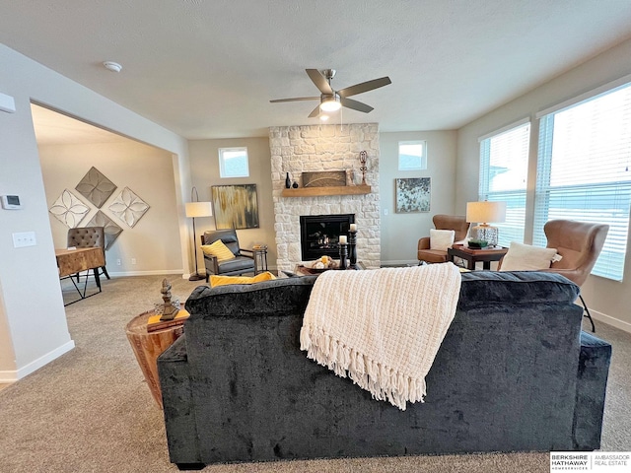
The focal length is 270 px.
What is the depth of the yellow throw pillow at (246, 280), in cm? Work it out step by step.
Edge pixels: (208, 281), (275, 276)
Physical span ≈ 39.5 cm
Apparent span = √((275 − 208)² + (281 − 276)²) = 67 px
Depth = focal length × physical span ÷ apparent span = 270 × 39.5 ÷ 67 = 159.2 cm
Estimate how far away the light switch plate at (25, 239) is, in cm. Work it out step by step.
Edge pixels: (12, 241), (36, 238)
Physical span ≈ 18.7 cm
Apparent span = √((36 − 12)² + (241 − 238)²) = 24 px
Depth = focal length × physical span ÷ apparent span = 270 × 18.7 ÷ 24 = 210.4 cm
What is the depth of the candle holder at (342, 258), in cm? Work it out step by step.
Edge pixels: (343, 243), (343, 269)
Physical span ≈ 29.6 cm
Apparent span = 269 − 243 = 26 px
Depth = focal length × physical span ÷ apparent span = 270 × 29.6 ÷ 26 = 307.4 cm
